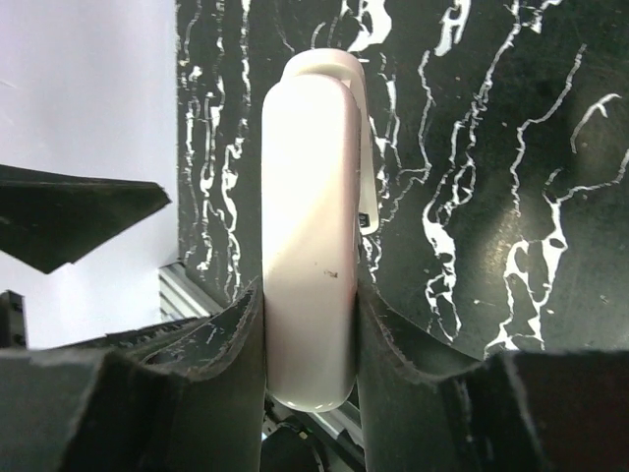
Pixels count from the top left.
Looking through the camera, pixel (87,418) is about 3.5 centimetres away.
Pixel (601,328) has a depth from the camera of 18.8 centimetres.
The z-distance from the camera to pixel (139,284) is 53.3 centimetres.
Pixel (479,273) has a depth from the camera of 22.5 centimetres.
